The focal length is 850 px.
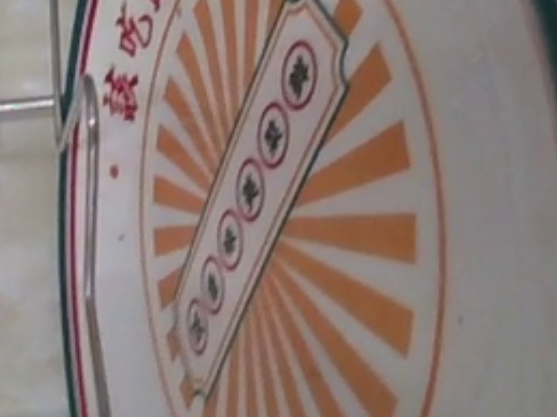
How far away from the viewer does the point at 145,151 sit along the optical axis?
195 mm

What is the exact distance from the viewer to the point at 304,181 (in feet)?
0.458

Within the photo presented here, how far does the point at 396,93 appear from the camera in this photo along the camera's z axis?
113 mm

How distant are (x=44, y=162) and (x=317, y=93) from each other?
13.3cm

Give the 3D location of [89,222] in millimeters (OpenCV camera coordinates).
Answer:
(-48, 3, 215)

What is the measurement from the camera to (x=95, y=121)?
0.209 meters

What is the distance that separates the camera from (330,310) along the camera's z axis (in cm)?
13.4

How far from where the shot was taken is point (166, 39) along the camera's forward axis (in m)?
0.180

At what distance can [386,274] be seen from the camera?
12.0 cm

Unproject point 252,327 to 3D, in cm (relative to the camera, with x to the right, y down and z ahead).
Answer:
(-0.5, 2.1, 15.7)

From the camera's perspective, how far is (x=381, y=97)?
11.7 centimetres

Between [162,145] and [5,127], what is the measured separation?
0.079m

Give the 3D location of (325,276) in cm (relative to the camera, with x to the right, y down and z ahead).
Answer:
(0.7, 1.0, 13.5)

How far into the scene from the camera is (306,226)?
0.458 feet
